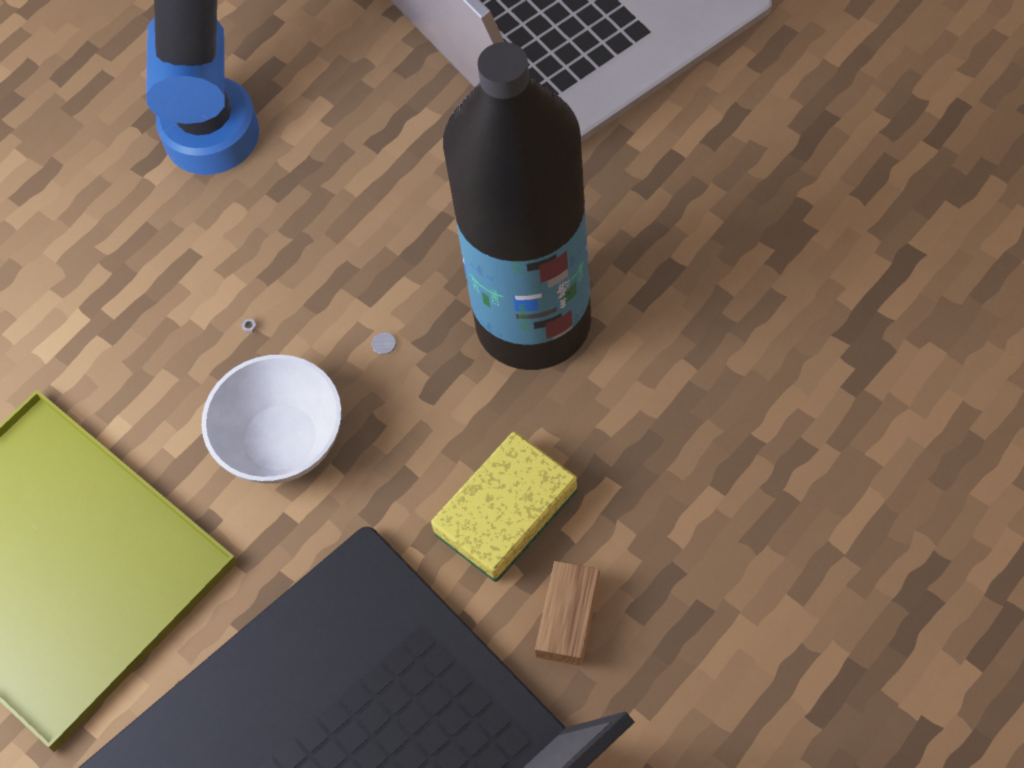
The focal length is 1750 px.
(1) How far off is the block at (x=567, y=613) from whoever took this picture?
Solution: about 1.19 meters
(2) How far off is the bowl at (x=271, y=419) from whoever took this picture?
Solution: about 1.29 meters
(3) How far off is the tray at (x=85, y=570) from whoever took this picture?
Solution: about 1.24 meters
